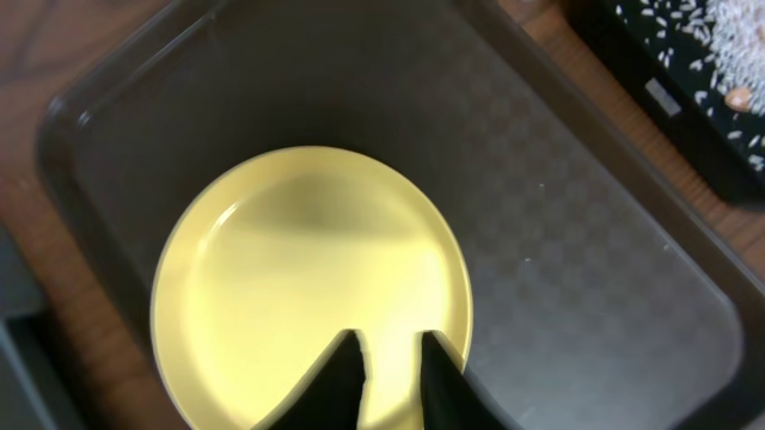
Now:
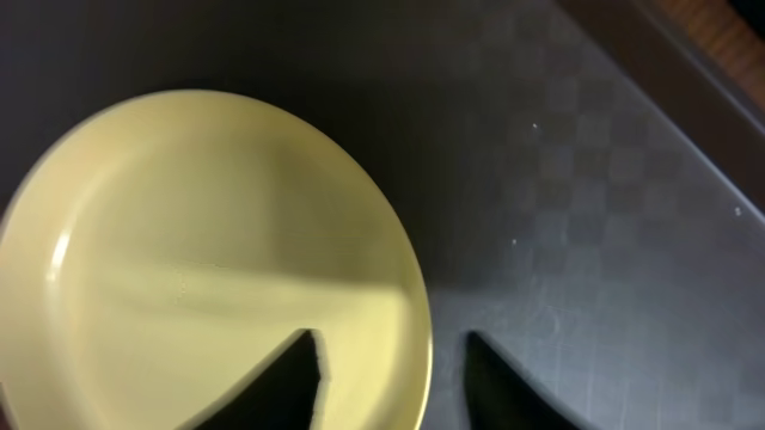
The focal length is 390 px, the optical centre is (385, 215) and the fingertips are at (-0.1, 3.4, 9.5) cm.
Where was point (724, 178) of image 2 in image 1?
[657, 225]
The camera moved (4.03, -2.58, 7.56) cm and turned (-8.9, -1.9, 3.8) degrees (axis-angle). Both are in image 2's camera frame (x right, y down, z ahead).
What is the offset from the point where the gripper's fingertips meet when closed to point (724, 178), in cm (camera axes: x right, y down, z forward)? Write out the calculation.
Match in image 1: (657, 225)
Lens distortion: small
Without the rotation = (657, 225) rotated by (8.9, 1.9, -3.8) degrees = (678, 144)
Disparity in x = 678 - 724 = -46 px
Pixels from centre = 678 - 385 = 293 px
Depth = (focal length * move right - pixels from centre * move ahead) / disparity = (390 * 4.03 - 293 * 7.56) / (-46) = (1571.7 - 2215.08) / (-46) = -643.38 / (-46) = 14.0 cm
Right of the camera ≈ 12.4 cm
Down from the camera ≈ -1.4 cm
From the fingertips = (right, down, depth) - fingertips = (12.4, -1.4, 14.0) - (-0.1, 3.4, 9.5) = (12.5, -4.8, 4.5) cm
Between the fingers? no
